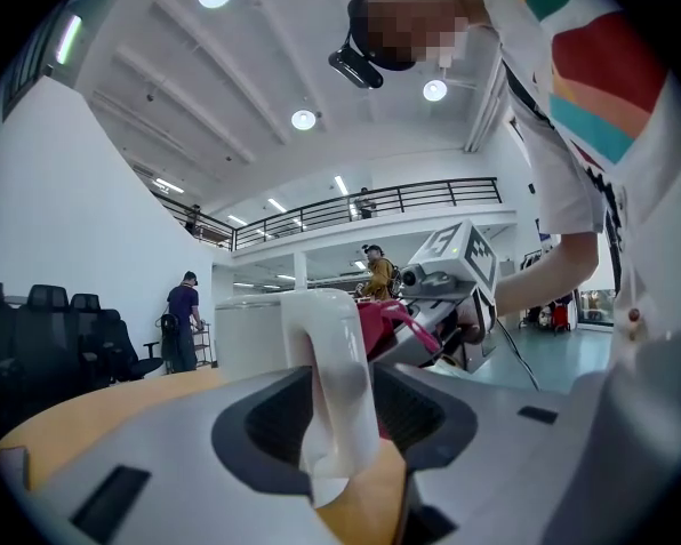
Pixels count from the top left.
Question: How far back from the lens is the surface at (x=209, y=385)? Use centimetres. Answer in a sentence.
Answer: The surface at (x=209, y=385) sits about 46.7 centimeters away.

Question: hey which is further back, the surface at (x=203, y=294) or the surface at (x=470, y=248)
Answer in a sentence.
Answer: I think the surface at (x=203, y=294).

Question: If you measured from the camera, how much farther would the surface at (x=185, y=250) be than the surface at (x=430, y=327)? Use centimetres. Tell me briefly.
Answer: Something like 229.4 centimeters.

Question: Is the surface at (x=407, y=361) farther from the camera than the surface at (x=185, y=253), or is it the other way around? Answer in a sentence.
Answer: The surface at (x=185, y=253) is the more distant one.

